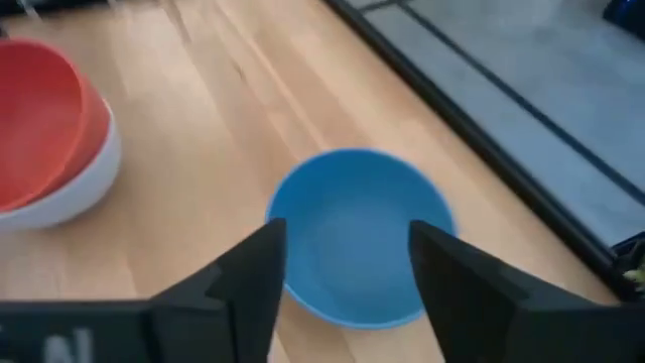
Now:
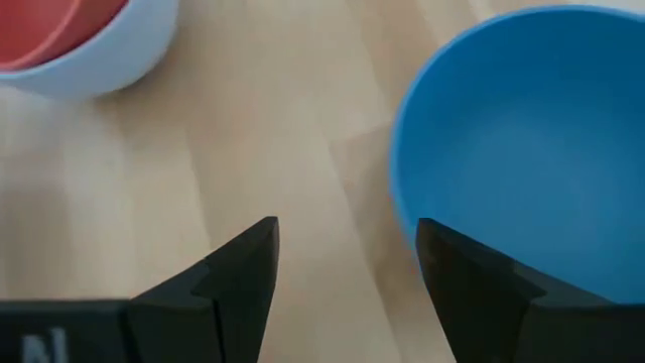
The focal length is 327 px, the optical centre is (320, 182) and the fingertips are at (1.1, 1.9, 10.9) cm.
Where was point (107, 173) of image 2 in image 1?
[53, 285]
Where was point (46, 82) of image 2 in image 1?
[28, 215]
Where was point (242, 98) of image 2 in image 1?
[168, 214]
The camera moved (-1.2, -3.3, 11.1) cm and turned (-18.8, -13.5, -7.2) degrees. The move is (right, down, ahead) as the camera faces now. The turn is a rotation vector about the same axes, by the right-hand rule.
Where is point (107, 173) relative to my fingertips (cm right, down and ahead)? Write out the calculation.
Same point in image 1: (53, 285)
Lens distortion: small
With the camera's turn undone = (53, 285) rotated by (18.8, 13.5, 7.2) degrees = (165, 144)
Disparity in x = 165 - 107 = 58 px
Pixels from centre = 165 - 320 = -155 px
Depth = (focal length · move right - pixels from centre · move ahead) / disparity = (327 · (-1.2) - (-155) · 11.1) / 58 = (-392.4 - (-1720.5)) / 58 = 1328.1 / 58 = 22.9 cm
Right of the camera ≈ -15.1 cm
Down from the camera ≈ -0.6 cm
Offset = (right, down, depth) - fingertips = (-15.1, -0.6, 22.9) - (1.1, 1.9, 10.9) = (-16.2, -2.5, 12.0) cm
Would the fingertips close on that exact spot? no
